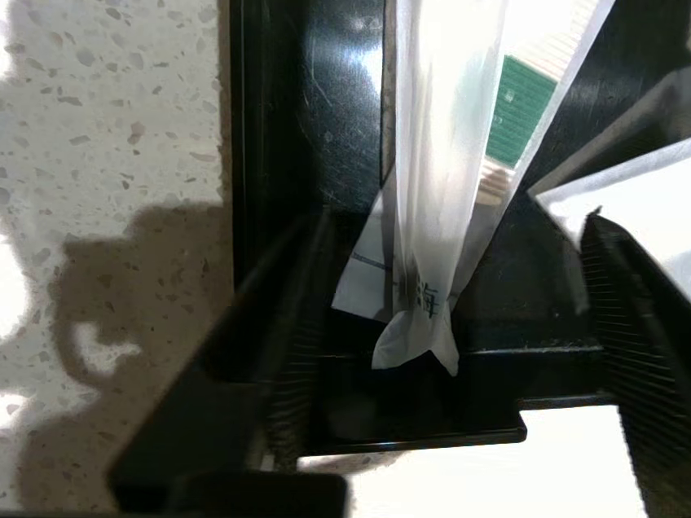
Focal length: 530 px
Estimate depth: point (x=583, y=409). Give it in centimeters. That's 20.5 cm.
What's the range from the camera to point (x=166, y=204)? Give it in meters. The depth is 0.168 m.
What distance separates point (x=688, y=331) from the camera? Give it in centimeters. About 8.6 cm.
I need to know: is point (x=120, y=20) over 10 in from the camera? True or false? false
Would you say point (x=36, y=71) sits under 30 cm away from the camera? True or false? true
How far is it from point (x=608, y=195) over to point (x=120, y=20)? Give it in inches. Roughly 5.8 in in a straight line.
